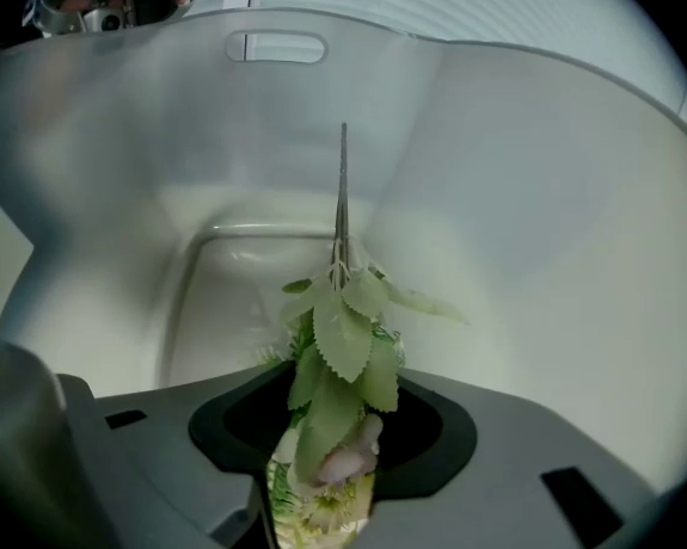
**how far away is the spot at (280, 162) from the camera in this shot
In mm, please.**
About 270mm.

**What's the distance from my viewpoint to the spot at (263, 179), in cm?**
Approximately 28.6cm.

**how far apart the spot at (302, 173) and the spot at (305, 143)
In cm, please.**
I get 5.3cm.

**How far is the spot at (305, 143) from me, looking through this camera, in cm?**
Approximately 25.2cm.

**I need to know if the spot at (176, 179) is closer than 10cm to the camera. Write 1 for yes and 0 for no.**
0

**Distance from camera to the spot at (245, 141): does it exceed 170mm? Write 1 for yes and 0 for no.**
1

